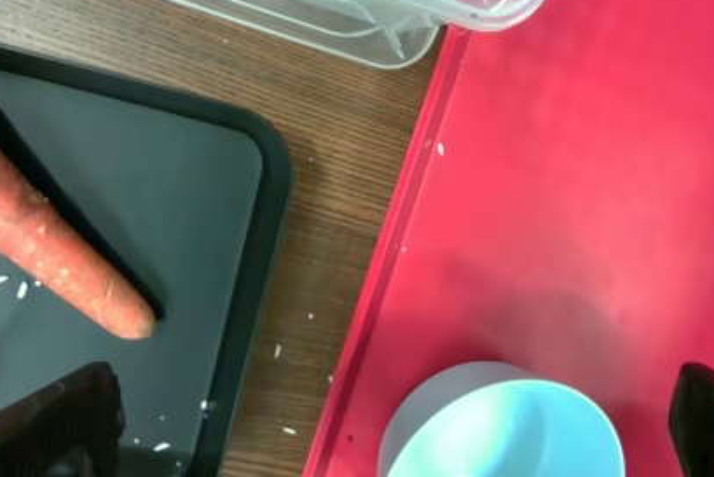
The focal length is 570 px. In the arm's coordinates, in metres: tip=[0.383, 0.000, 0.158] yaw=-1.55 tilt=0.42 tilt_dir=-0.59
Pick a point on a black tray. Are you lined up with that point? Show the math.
Black tray: pixel (157, 165)
Spot straight below the gripper: (305, 223)
Offset right in the picture ≈ -0.061 m
Offset up in the picture ≈ 0.028 m
Picture right, in the arm's axes = (cos(yaw), sin(yaw)) = (cos(-1.55), sin(-1.55)) = (0.021, -1.000)
Picture up, in the arm's axes = (-sin(yaw), cos(yaw)) = (1.000, 0.021)
Move = offset right × picture right + offset up × picture up = -0.061 × (0.021, -1.000) + 0.028 × (1.000, 0.021) = (0.027, 0.062) m
Goal = tip + move = (0.383, 0.000) + (0.027, 0.062) = (0.410, 0.062) m
Length of the move = √(0.027² + 0.062²) = 0.068 m
Lined up (within 0.02 m)? 0.068 ≥ 0.02, so no
